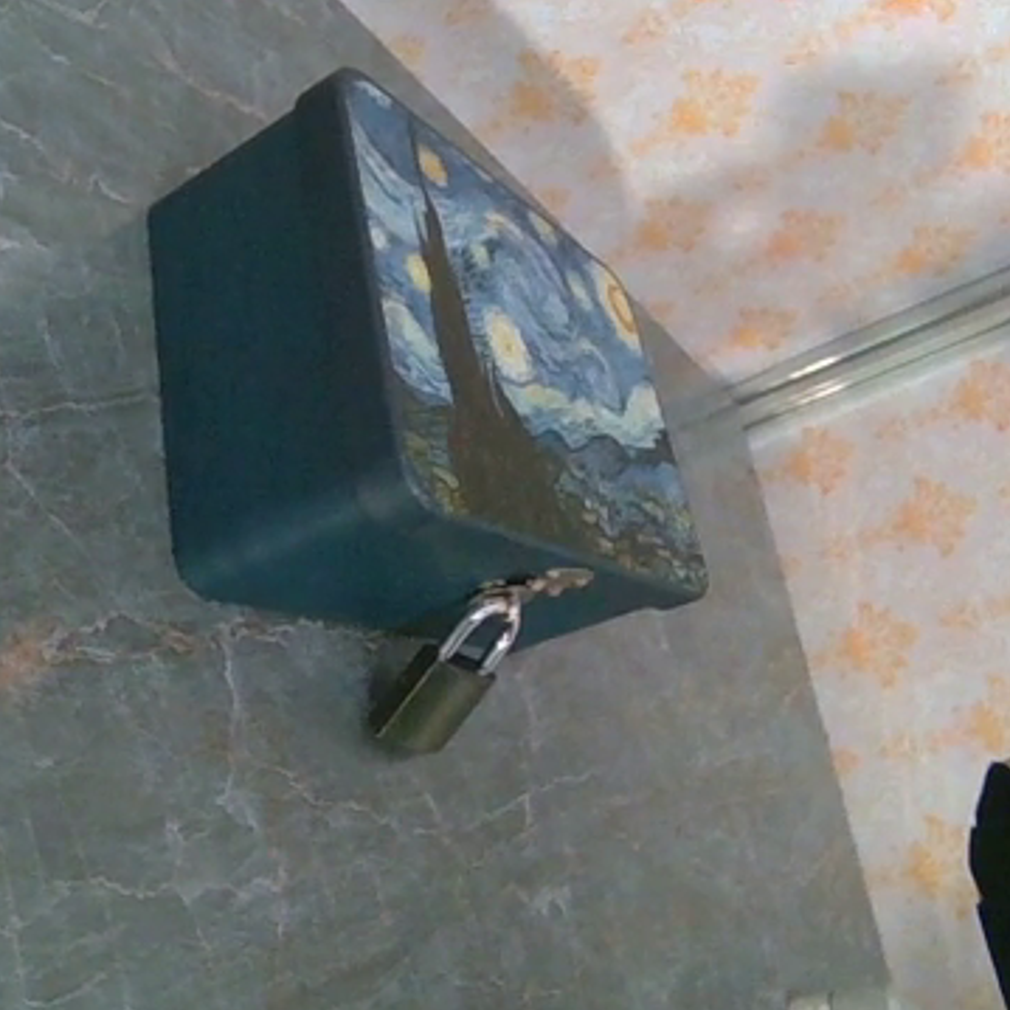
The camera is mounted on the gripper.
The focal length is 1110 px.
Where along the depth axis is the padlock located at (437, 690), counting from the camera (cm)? 31.0cm
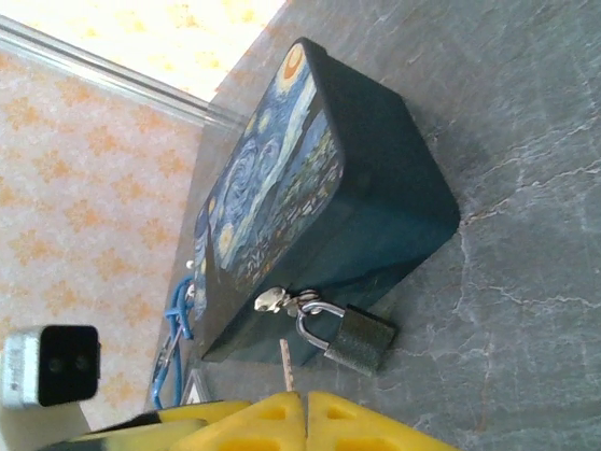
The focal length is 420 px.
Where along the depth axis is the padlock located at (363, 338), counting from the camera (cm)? 22.1cm
